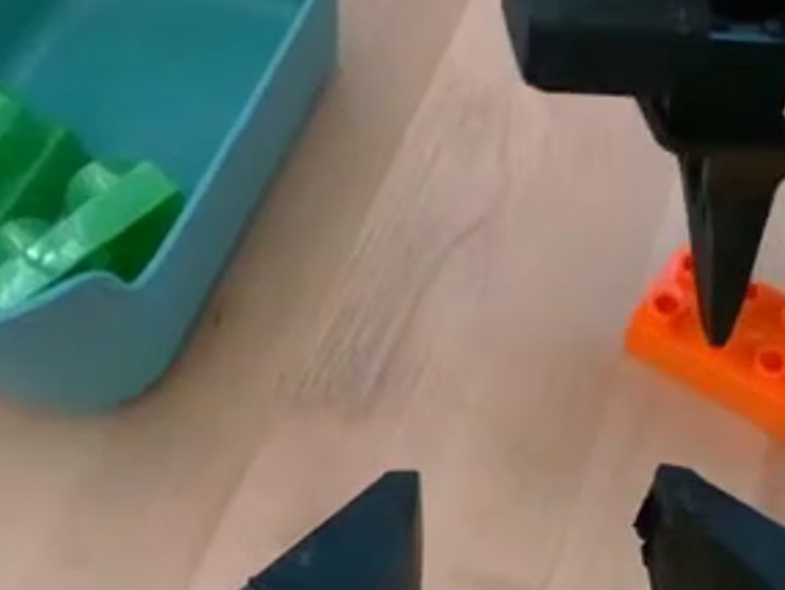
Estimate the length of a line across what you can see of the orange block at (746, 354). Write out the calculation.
Actual span ~ 3.5 cm
Edges: (723, 402), (779, 291)
Span in the image = sqrt((779 - 723)**2 + (402 - 291)**2) = 124 px
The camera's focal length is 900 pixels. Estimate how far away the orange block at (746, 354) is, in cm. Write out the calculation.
Depth = focal length * actual span / span in the image = 900 * 3.5 / 124 = 25.4 cm
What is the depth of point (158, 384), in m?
0.27
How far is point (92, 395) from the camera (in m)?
0.25
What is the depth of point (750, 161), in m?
0.18
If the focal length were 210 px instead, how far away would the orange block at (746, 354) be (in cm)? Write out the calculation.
Depth = focal length * actual span / span in the image = 210 * 3.5 / 124 = 5.9 cm
